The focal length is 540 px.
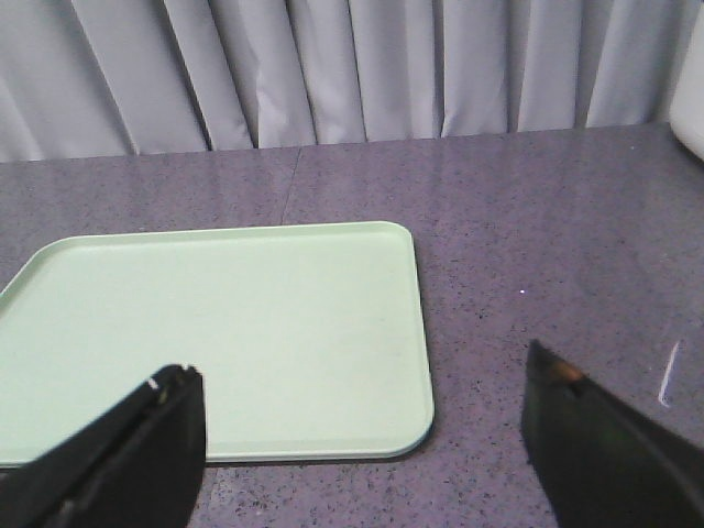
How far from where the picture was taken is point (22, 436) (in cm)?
37.9

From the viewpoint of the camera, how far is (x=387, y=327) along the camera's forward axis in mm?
436

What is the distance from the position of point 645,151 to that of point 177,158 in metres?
0.60

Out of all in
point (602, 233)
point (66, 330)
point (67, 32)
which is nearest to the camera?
point (66, 330)

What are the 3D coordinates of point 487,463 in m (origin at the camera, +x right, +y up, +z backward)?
(0.086, -0.131, -0.337)

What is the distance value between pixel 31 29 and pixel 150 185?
0.780ft

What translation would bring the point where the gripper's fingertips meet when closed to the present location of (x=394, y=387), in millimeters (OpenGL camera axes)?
(30, -65, -270)

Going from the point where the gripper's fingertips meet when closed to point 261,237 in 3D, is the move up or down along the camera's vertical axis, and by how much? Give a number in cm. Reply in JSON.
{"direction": "up", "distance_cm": 4.7}

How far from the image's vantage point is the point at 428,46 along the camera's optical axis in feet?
2.25

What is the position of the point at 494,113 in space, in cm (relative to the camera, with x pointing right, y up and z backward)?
(19.6, 18.5, -73.0)

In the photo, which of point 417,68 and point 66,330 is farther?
point 417,68

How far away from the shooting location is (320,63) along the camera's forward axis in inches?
27.52

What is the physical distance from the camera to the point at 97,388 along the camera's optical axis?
0.41 m

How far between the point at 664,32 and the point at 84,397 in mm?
730

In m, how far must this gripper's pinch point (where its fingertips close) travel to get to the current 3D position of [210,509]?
0.26

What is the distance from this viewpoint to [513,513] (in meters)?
0.31

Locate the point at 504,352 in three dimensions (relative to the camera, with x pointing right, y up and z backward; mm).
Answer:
(118, -76, -410)

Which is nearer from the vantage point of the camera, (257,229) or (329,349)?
(329,349)

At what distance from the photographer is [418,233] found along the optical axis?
55.2 centimetres

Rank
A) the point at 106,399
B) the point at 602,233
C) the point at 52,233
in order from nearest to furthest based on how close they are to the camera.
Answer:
the point at 106,399
the point at 602,233
the point at 52,233

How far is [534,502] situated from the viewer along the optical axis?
12.42 inches

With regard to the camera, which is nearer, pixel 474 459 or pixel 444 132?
pixel 474 459

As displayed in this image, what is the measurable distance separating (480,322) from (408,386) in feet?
0.30

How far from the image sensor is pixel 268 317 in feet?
1.49

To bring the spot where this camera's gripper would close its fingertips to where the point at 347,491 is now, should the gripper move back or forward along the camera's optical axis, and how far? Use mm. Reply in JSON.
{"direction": "forward", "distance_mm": 213}

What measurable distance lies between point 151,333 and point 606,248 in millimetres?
413

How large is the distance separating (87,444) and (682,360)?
42.0 centimetres
